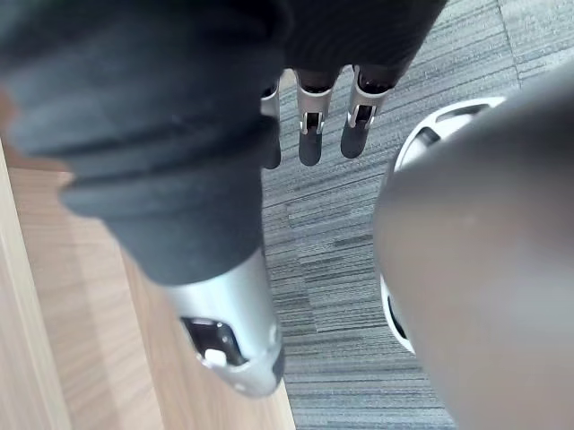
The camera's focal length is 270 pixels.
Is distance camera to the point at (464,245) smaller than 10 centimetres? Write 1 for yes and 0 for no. 1
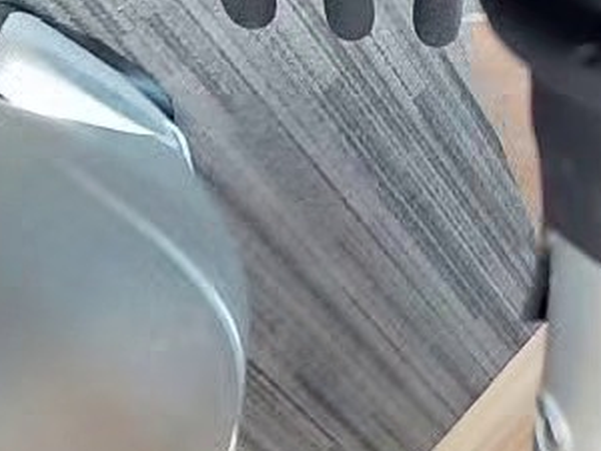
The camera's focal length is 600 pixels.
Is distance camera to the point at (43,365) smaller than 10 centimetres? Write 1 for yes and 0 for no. 0
